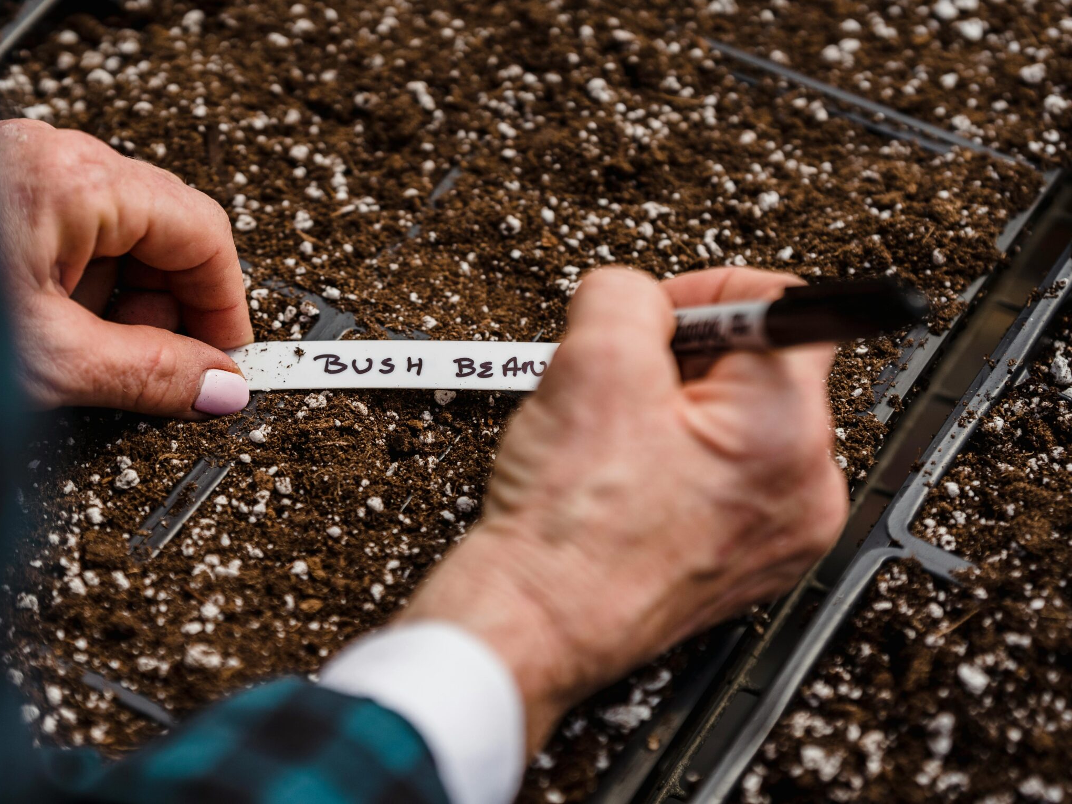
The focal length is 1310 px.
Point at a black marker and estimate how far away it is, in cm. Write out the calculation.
Pixel: (799, 316)
Edge pixels: (673, 338), (926, 300)
Apparent span = √((926 - 673)² + (338 - 300)²) = 256 px
Actual span ≈ 6.7 cm
Distance = focal length × actual span / apparent span = 1310 × 6.7 / 256 = 34.3 cm
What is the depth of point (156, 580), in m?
0.442
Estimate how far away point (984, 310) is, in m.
0.502
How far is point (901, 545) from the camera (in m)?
0.441
